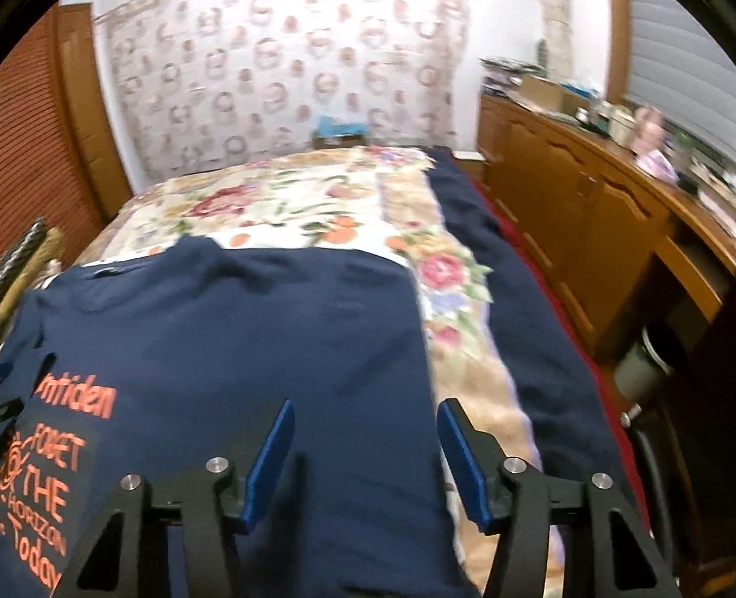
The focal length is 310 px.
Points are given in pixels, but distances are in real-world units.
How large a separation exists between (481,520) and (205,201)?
1.16 meters

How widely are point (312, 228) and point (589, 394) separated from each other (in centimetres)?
45.0

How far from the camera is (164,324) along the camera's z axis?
19.5cm

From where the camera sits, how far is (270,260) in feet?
0.78

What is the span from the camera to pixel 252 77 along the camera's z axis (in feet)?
4.73

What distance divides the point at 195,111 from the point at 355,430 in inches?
84.27

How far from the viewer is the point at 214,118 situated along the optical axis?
5.162ft

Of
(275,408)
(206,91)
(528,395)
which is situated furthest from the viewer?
(206,91)

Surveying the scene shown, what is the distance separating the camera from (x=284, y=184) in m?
1.01

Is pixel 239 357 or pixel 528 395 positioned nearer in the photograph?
pixel 239 357

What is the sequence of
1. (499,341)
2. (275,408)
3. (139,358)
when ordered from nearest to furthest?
(275,408), (139,358), (499,341)

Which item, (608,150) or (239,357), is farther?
(608,150)

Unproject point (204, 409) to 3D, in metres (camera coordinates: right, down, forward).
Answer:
(-0.090, 0.058, 0.150)

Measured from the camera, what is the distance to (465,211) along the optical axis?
809 millimetres

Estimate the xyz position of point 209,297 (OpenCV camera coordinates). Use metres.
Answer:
(-0.115, -0.003, 0.213)

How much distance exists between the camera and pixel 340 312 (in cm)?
20.0

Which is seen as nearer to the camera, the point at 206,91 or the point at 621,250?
the point at 621,250

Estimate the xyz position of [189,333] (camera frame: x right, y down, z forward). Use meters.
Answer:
(-0.120, 0.021, 0.189)

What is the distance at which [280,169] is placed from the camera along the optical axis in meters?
1.11

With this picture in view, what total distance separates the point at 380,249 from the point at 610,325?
1037mm

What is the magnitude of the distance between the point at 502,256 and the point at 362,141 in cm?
123.4

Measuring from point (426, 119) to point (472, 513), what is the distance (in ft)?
6.43

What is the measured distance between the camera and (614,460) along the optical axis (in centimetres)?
30.2
